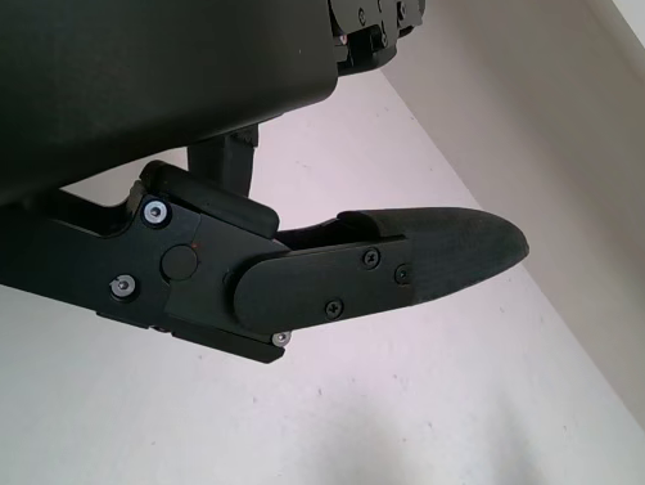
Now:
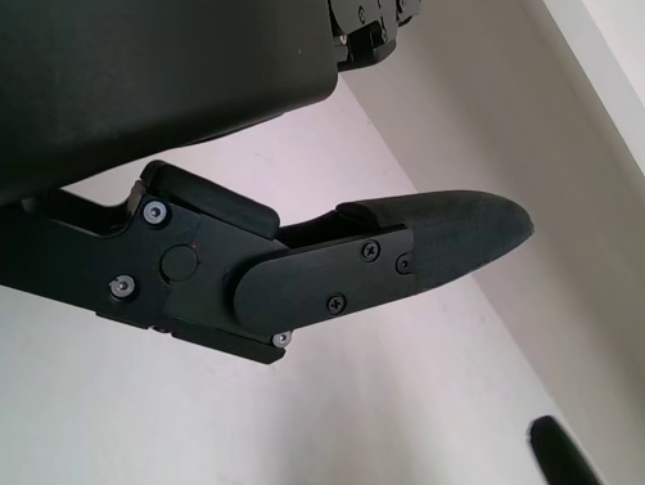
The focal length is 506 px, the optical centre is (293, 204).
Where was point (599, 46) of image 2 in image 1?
out of view
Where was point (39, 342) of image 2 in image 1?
[74, 389]
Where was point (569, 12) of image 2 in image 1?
out of view
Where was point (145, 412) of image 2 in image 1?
[186, 456]
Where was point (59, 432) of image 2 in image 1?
[97, 484]
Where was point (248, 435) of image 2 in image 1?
[294, 473]
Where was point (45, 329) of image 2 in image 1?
[81, 374]
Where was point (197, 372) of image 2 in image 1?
[239, 408]
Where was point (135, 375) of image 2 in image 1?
[175, 416]
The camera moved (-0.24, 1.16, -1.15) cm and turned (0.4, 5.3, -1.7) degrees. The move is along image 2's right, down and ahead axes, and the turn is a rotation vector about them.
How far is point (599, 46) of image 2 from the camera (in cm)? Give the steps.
In image 1: out of view, so can't triangulate
Estimated depth ≈ 38.5 cm
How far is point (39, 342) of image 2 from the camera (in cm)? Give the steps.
In image 1: (74, 389)
Lens distortion: small
Corrected for the turn = (74, 389) rotated by (-0.4, -5.3, 1.7) degrees = (9, 394)
Disparity in y = 394 − 342 = 52 px
Pixels from centre = 394 − 204 = 190 px
Depth = (focal length × move down − pixels from centre × move ahead) / disparity = (506 × 1.16 − 190 × (-1.15)) / 52 = (586.96 − (-218.5)) / 52 = 805.46 / 52 = 15.5 cm
